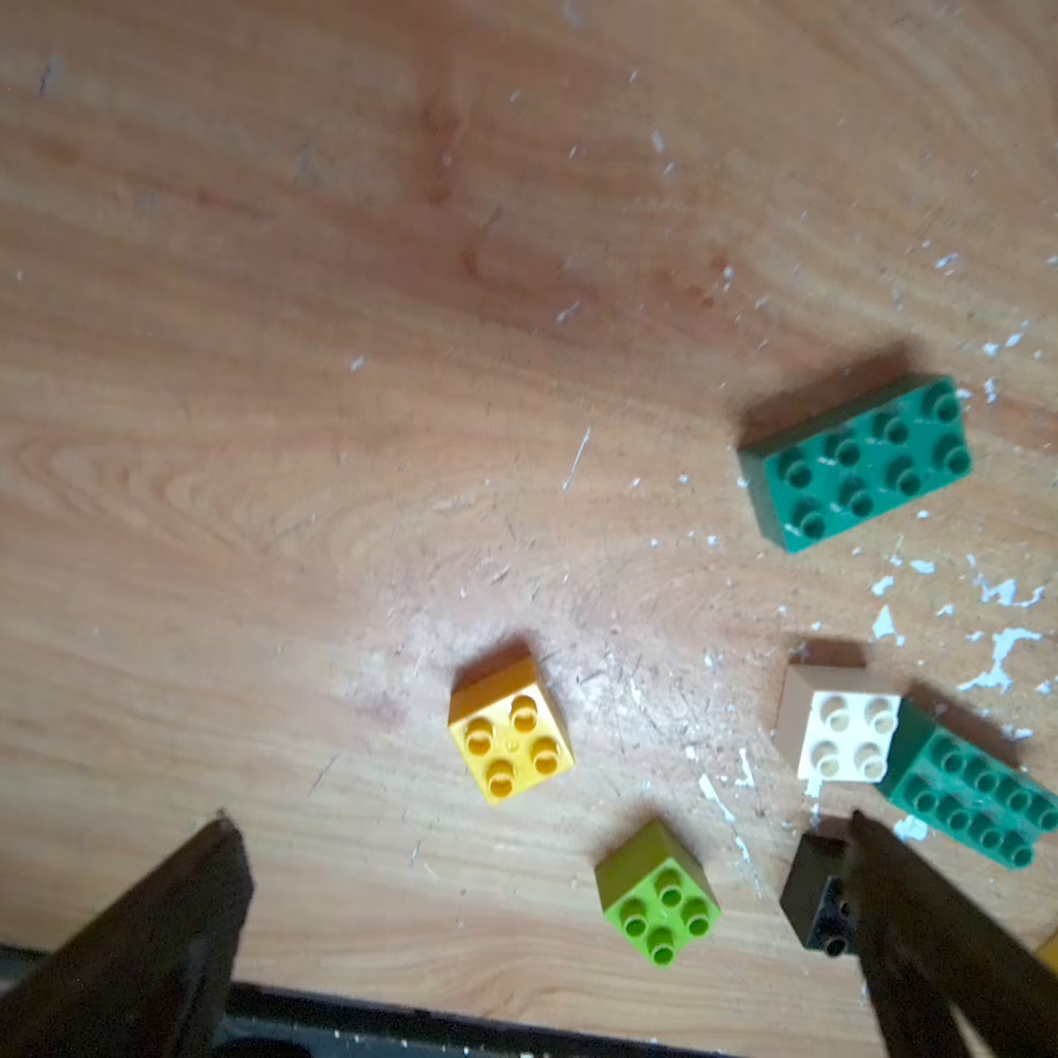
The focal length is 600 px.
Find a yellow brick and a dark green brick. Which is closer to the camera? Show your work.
Yellow brick: at (505, 725), depth ≈ 19.2 cm
Dark green brick: at (946, 780), depth ≈ 21.3 cm
Compare the depths: 19.2 < 21.3
Closer to the camera: yellow brick
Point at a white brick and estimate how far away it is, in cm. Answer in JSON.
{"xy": [835, 729], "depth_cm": 20.0}
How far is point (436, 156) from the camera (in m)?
0.174
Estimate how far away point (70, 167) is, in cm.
16.6
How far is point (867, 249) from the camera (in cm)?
19.1
